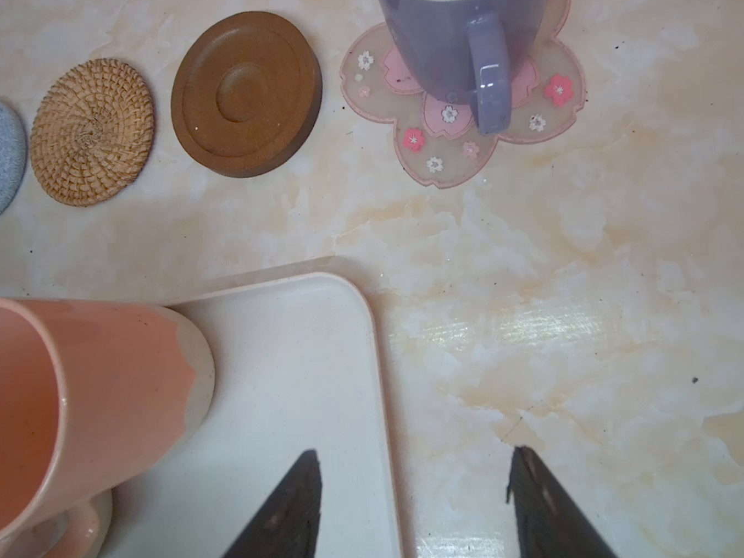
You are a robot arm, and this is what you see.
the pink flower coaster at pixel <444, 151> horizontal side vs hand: right
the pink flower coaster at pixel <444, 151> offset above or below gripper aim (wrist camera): up 0.043 m
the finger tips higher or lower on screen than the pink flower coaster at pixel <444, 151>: lower
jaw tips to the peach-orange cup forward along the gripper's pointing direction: 0.060 m
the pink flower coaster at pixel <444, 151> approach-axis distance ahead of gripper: 0.174 m
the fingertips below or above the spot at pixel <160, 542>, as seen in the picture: above
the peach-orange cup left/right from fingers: left 0.200 m
